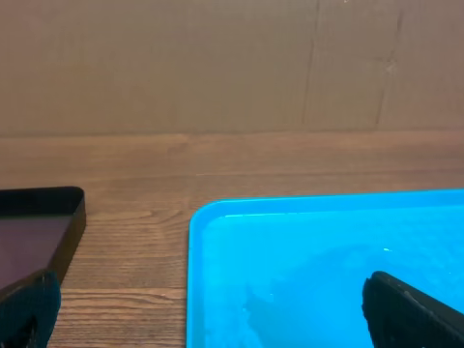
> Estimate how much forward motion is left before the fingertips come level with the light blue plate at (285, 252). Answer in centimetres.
Roughly 19.0 centimetres ahead of the tips.
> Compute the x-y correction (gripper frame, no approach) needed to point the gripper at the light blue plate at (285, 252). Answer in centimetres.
Move the gripper 7.7 centimetres to the right and 14.7 centimetres down.
